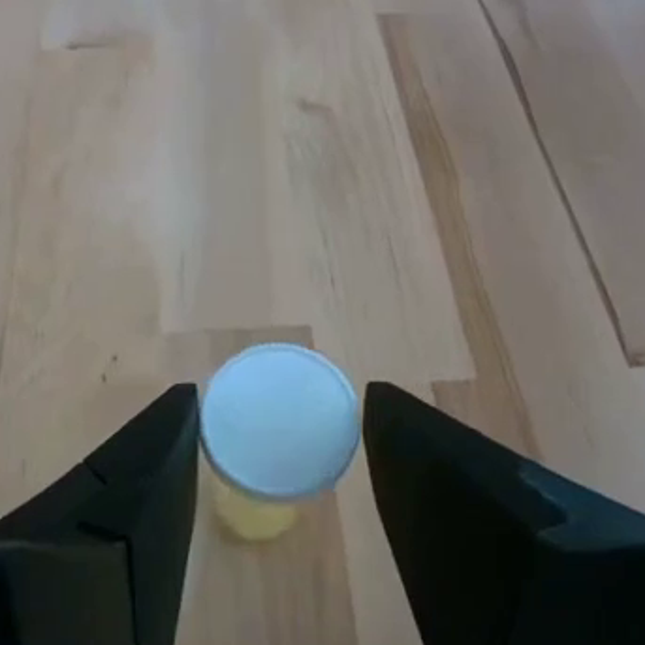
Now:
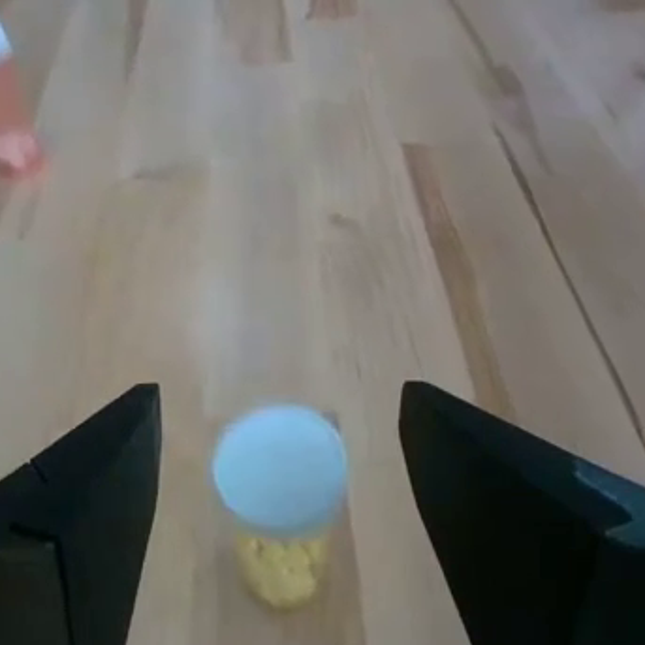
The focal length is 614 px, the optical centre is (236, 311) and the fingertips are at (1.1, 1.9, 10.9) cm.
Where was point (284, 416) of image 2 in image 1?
[278, 360]
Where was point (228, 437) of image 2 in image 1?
[213, 383]
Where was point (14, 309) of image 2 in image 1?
out of view
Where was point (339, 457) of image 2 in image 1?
[347, 410]
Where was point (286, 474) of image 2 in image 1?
[282, 434]
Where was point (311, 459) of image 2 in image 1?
[311, 417]
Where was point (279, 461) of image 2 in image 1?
[275, 419]
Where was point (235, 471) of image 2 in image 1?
[222, 430]
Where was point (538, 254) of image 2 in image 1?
[523, 147]
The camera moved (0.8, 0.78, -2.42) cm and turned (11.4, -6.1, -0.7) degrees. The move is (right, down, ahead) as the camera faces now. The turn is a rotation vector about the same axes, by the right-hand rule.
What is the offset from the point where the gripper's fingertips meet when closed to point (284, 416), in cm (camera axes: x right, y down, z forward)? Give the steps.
In image 1: (278, 360)
Lens distortion: small
With the camera's turn undone = (278, 360) rotated by (-11.4, 6.1, 0.7) degrees = (346, 489)
Shift in y = 489 - 416 = 73 px
Pixels from centre = 489 - 311 = 178 px
Depth = (focal length · move down - pixels from centre · move ahead) / shift = (614 · 0.78 - 178 · (-2.42)) / 73 = (478.92 - (-430.76)) / 73 = 909.68 / 73 = 12.5 cm
Right of the camera = (x - centre x) · depth / focal length = (284 - 236) · 12.5 / 614 = 1.0 cm
Down from the camera = (y - centre y) · depth / focal length = (416 - 311) · 12.5 / 614 = 2.1 cm
From the fingertips = (right, down, depth) - fingertips = (1.0, 2.1, 12.5) - (1.1, 1.9, 10.9) = (-0.1, 0.2, 1.6) cm
Between the fingers? maybe
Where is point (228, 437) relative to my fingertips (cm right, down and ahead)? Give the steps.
In image 1: (213, 383)
Lens distortion: small
With the camera's turn undone = (213, 383) rotated by (-11.4, 6.1, 0.7) degrees = (277, 512)
Shift in y = 512 - 437 = 75 px
Pixels from centre = 512 - 311 = 201 px
Depth = (focal length · move down - pixels from centre · move ahead) / shift = (614 · 0.78 - 201 · (-2.42)) / 75 = (478.92 - (-486.42)) / 75 = 965.34 / 75 = 12.9 cm
Right of the camera = (x - centre x) · depth / focal length = (228 - 236) · 12.9 / 614 = -0.2 cm
Down from the camera = (y - centre y) · depth / focal length = (437 - 311) · 12.9 / 614 = 2.6 cm
From the fingertips = (right, down, depth) - fingertips = (-0.2, 2.6, 12.9) - (1.1, 1.9, 10.9) = (-1.3, 0.7, 2.0) cm
Between the fingers? no
